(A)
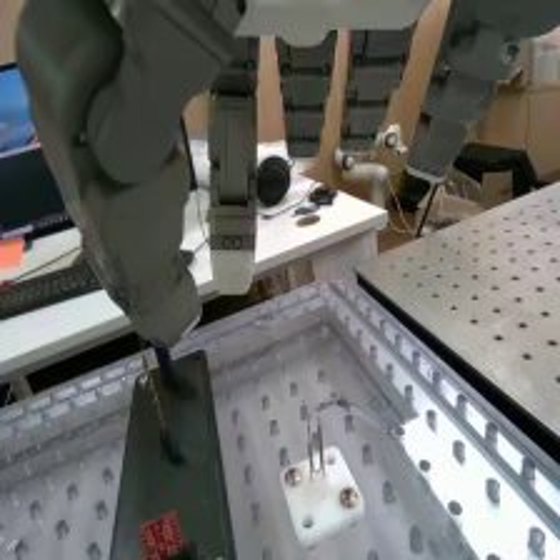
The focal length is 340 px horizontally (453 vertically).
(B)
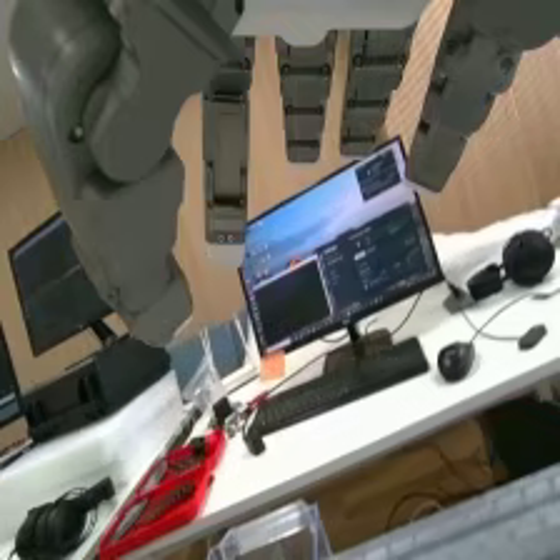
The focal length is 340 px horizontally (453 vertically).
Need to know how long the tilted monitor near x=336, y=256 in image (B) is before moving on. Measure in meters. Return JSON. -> {"result_m": 0.527}
